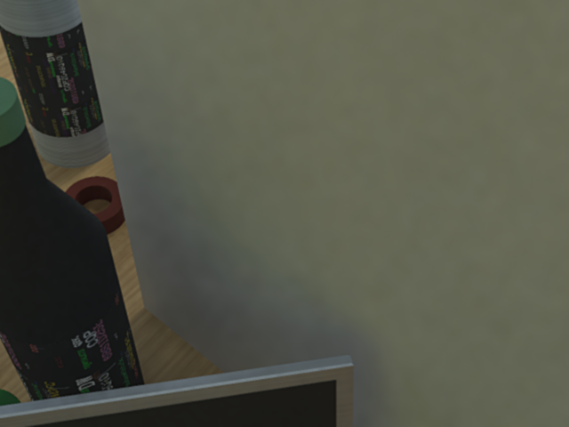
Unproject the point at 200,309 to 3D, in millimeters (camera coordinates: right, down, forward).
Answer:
(-59, 67, 558)

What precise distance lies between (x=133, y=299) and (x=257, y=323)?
17.4cm

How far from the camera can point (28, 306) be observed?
418 millimetres

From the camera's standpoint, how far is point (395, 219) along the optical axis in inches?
13.34

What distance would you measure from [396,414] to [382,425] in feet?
0.081

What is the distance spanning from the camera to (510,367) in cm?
34.6

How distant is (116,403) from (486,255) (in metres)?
0.192

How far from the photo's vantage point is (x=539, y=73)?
9.57 inches

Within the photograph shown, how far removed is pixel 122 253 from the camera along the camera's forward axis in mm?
673

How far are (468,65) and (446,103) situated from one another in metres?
0.020

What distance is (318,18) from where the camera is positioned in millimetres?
296

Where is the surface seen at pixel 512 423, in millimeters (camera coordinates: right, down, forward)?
(107, 99, 373)

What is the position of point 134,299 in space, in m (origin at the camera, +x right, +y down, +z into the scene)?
(-0.121, 0.069, 0.645)

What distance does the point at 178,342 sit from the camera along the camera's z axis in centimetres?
62.1

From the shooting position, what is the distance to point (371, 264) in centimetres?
37.3

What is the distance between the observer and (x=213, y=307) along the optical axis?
539mm

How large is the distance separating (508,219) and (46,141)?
1.702 feet

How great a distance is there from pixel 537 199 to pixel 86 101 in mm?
491
